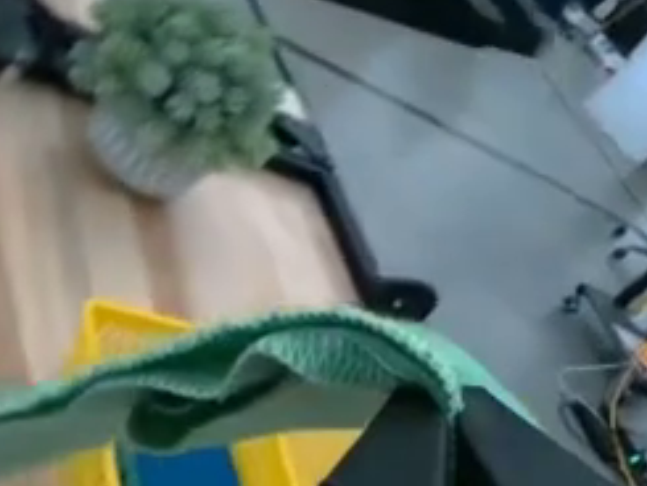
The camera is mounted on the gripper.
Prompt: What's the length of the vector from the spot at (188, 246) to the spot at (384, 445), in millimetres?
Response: 569mm

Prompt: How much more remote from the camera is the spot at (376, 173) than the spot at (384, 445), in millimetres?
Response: 3289mm

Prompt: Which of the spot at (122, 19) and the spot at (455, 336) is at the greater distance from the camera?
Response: The spot at (455, 336)

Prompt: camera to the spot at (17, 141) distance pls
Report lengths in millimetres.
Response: 597mm

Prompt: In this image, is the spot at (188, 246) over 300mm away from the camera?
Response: Yes

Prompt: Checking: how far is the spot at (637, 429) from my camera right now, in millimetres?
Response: 3260mm

